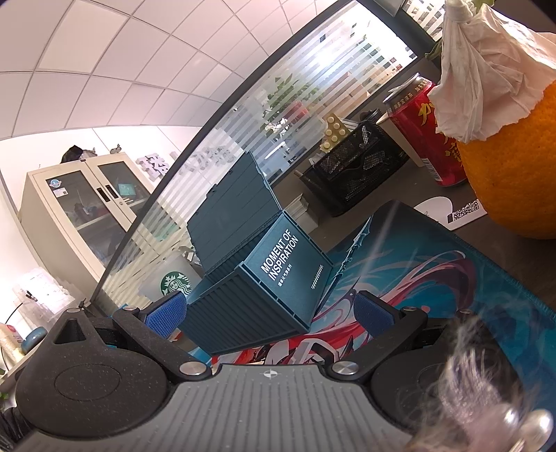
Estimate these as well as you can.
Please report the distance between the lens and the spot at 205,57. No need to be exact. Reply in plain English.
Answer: Close to 273 cm.
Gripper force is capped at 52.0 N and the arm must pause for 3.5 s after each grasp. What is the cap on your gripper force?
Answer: 52.0 N
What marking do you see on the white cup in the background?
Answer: It has a round green Starbucks logo.
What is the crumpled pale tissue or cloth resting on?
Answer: It is resting on a rounded orange object.
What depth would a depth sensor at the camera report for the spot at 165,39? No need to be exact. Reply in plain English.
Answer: I'd say 197 cm.
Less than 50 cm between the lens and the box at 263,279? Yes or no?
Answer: Yes
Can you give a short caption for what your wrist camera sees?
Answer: A gripper with blue fingertips reaches over a cluttered desk toward an open dark teal box.
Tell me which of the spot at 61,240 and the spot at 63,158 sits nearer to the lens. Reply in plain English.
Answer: The spot at 61,240, it seems.
